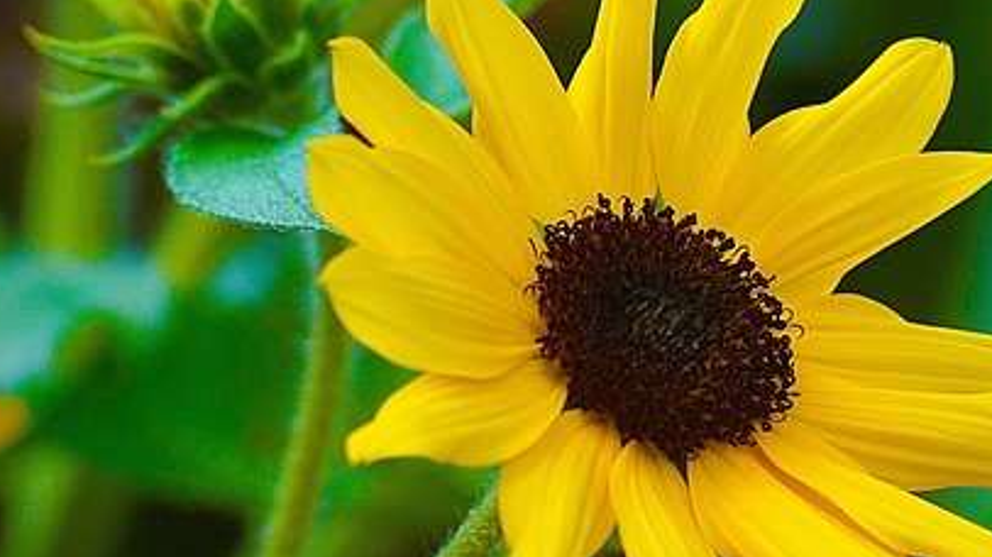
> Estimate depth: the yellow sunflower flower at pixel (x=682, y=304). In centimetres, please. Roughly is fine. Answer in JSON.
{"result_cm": 29}
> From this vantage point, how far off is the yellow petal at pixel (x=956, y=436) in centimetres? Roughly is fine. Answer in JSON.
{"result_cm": 28}
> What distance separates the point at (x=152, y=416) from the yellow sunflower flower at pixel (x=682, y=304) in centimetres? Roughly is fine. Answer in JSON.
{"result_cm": 13}
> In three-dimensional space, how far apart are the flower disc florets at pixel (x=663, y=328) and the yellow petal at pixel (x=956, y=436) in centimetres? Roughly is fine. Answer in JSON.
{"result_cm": 3}
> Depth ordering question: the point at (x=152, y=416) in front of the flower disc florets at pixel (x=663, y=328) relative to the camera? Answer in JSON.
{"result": false}
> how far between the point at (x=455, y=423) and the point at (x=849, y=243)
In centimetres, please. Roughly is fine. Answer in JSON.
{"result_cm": 5}
